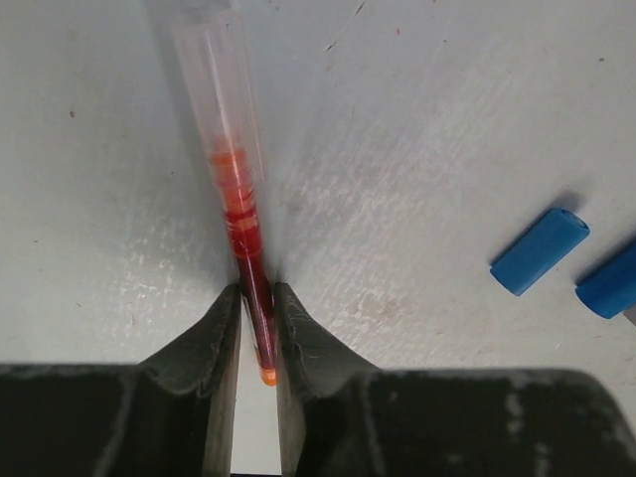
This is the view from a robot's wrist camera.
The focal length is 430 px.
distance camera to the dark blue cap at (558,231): 133 mm
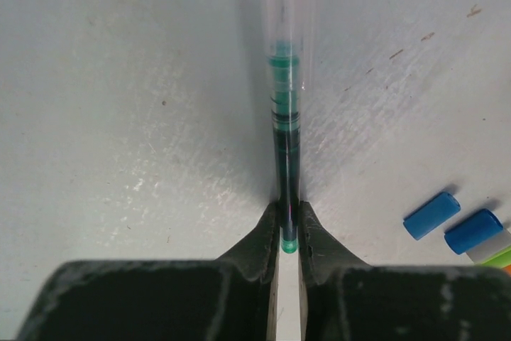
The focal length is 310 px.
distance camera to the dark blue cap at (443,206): 164 mm
